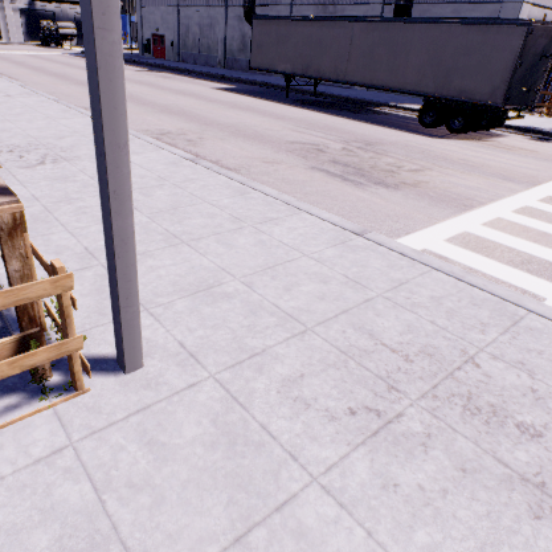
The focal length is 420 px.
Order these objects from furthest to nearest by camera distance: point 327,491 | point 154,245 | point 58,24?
1. point 58,24
2. point 154,245
3. point 327,491

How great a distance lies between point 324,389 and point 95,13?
3245 mm

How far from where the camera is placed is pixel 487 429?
3.63 m

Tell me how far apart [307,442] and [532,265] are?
224 inches

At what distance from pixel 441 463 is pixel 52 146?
10690 mm

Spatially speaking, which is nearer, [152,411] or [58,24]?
[152,411]

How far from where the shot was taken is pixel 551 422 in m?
3.78

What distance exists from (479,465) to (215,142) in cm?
1176

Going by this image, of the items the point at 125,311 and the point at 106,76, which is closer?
the point at 106,76

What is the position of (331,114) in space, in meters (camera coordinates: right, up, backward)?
(2.50, 7.53, -19.99)

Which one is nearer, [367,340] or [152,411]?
[152,411]

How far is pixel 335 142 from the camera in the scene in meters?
14.5

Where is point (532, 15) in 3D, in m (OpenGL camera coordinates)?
(13.15, 13.51, -23.09)

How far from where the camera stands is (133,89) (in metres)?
22.9

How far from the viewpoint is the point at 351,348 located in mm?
4341

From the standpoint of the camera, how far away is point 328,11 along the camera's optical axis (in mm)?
29283

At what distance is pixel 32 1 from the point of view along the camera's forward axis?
58.7 m

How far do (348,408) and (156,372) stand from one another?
5.55 ft

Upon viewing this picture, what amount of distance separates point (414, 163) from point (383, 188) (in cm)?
315

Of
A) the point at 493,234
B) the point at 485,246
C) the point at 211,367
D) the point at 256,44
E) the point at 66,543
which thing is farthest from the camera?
the point at 256,44

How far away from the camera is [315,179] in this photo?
1043 cm

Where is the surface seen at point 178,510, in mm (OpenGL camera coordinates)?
(-636, -1499, -2680)

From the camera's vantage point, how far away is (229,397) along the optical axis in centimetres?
357
